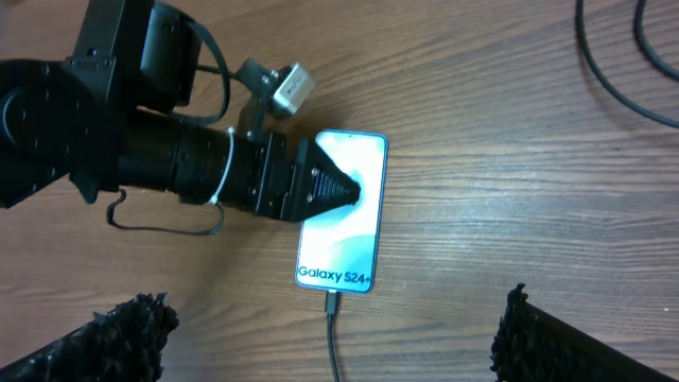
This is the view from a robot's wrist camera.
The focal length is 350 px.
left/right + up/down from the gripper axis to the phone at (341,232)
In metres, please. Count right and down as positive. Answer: 0.003, 0.114
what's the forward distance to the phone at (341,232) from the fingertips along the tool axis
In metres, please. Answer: 0.228
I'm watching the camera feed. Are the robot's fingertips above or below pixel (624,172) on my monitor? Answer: below
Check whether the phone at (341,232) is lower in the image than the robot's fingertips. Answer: no
